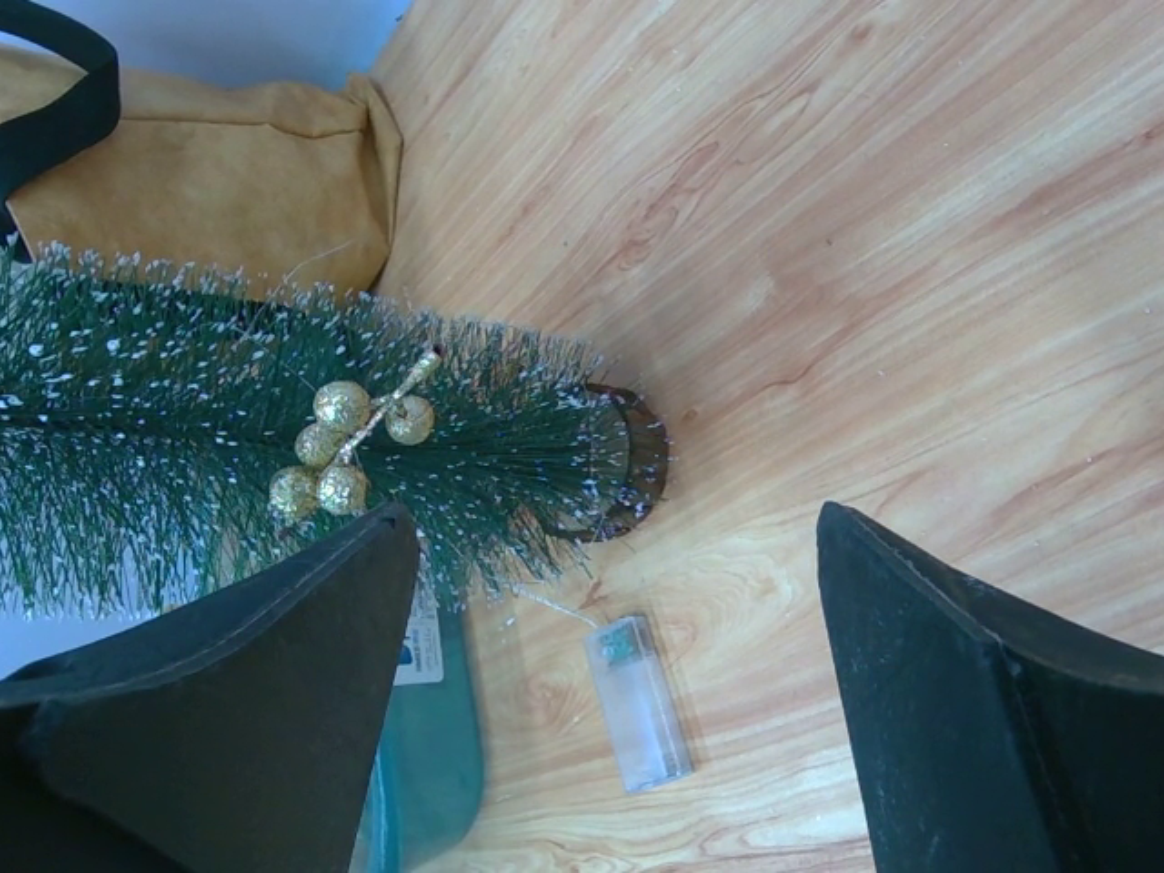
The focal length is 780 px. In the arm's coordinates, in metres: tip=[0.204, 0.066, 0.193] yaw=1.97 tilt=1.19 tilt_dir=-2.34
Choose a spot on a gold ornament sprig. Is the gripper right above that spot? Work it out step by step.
Gold ornament sprig: at (324, 482)
Spot straight below the gripper: (969, 534)
Offset right in the picture ~ -0.095 m
Offset up in the picture ~ 0.013 m
Picture right, in the arm's axes = (cos(yaw), sin(yaw)) = (cos(1.97), sin(1.97)) = (-0.389, 0.921)
Picture up, in the arm's axes = (-sin(yaw), cos(yaw)) = (-0.921, -0.389)
Move = offset right * picture right + offset up * picture up = -0.095 * (-0.389, 0.921) + 0.013 * (-0.921, -0.389) = (0.025, -0.093) m
Goal = tip + move = (0.204, 0.066) + (0.025, -0.093) = (0.229, -0.027) m
Length of the move = sqrt(0.025**2 + (-0.093)**2) = 0.096 m
Lined up (within 0.02 m)? 0.096 >= 0.02, so no
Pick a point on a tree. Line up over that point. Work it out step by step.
Tree: at (84, 390)
Spot straight below the gripper: (969, 534)
Offset right in the picture ~ -0.122 m
Offset up in the picture ~ 0.035 m
Picture right, in the arm's axes = (cos(yaw), sin(yaw)) = (cos(1.97), sin(1.97)) = (-0.389, 0.921)
Picture up, in the arm's axes = (-sin(yaw), cos(yaw)) = (-0.921, -0.389)
Move = offset right * picture right + offset up * picture up = -0.122 * (-0.389, 0.921) + 0.035 * (-0.921, -0.389) = (0.015, -0.126) m
Goal = tip + move = (0.204, 0.066) + (0.015, -0.126) = (0.219, -0.060) m
Length of the move = sqrt(0.015**2 + (-0.126)**2) = 0.127 m
Lined up already (within 0.02 m)? 0.127 >= 0.02, so no
